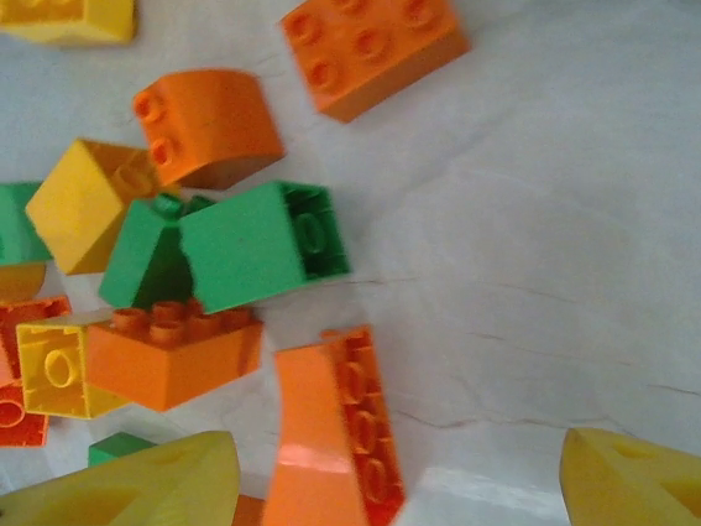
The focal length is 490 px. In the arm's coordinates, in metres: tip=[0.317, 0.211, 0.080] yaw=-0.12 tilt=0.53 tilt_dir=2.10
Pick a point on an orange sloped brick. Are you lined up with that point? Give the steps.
Orange sloped brick: pixel (328, 449)
Going straight down, the gripper lands at: (465, 370)
Offset right in the image ≈ -0.033 m
Offset up in the image ≈ -0.018 m
Image right, in the arm's axes = (cos(yaw), sin(yaw)) = (cos(-0.12), sin(-0.12)) = (0.993, -0.120)
Image up, in the arm's axes = (-sin(yaw), cos(yaw)) = (0.120, 0.993)
Move = offset right × image right + offset up × image up = -0.033 × (0.993, -0.120) + (-0.018) × (0.120, 0.993) = (-0.035, -0.014) m
Target = tip + move = (0.317, 0.211) + (-0.035, -0.014) = (0.282, 0.197) m
Length of the move = √((-0.035)² + (-0.014)²) = 0.038 m
Lined up (within 0.02 m)? 0.038 ≥ 0.02, so no
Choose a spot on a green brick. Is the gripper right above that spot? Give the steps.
Green brick: pixel (254, 245)
Going straight down, the gripper lands at: (465, 370)
Offset right in the image ≈ -0.055 m
Offset up in the image ≈ 0.041 m
Image right, in the arm's axes = (cos(yaw), sin(yaw)) = (cos(-0.12), sin(-0.12)) = (0.993, -0.120)
Image up, in the arm's axes = (-sin(yaw), cos(yaw)) = (0.120, 0.993)
Move = offset right × image right + offset up × image up = -0.055 × (0.993, -0.120) + 0.041 × (0.120, 0.993) = (-0.050, 0.047) m
Target = tip + move = (0.317, 0.211) + (-0.050, 0.047) = (0.267, 0.258) m
Length of the move = √((-0.050)² + 0.047²) = 0.069 m
Lined up (within 0.02 m)? 0.069 ≥ 0.02, so no
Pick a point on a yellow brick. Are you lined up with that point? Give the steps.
Yellow brick: pixel (80, 202)
Going straight down, the gripper lands at: (465, 370)
Offset right in the image ≈ -0.127 m
Offset up in the image ≈ 0.057 m
Image right, in the arm's axes = (cos(yaw), sin(yaw)) = (cos(-0.12), sin(-0.12)) = (0.993, -0.120)
Image up, in the arm's axes = (-sin(yaw), cos(yaw)) = (0.120, 0.993)
Move = offset right × image right + offset up × image up = -0.127 × (0.993, -0.120) + 0.057 × (0.120, 0.993) = (-0.119, 0.072) m
Target = tip + move = (0.317, 0.211) + (-0.119, 0.072) = (0.198, 0.283) m
Length of the move = √((-0.119)² + 0.072²) = 0.139 m
Lined up (within 0.02 m)? 0.139 ≥ 0.02, so no
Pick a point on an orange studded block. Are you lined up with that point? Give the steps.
Orange studded block: pixel (371, 35)
Going straight down, the gripper lands at: (465, 370)
Offset right in the image ≈ -0.021 m
Offset up in the image ≈ 0.099 m
Image right, in the arm's axes = (cos(yaw), sin(yaw)) = (cos(-0.12), sin(-0.12)) = (0.993, -0.120)
Image up, in the arm's axes = (-sin(yaw), cos(yaw)) = (0.120, 0.993)
Move = offset right × image right + offset up × image up = -0.021 × (0.993, -0.120) + 0.099 × (0.120, 0.993) = (-0.009, 0.101) m
Target = tip + move = (0.317, 0.211) + (-0.009, 0.101) = (0.308, 0.312) m
Length of the move = √((-0.009)² + 0.101²) = 0.101 m
Lined up (within 0.02 m)? 0.101 ≥ 0.02, so no
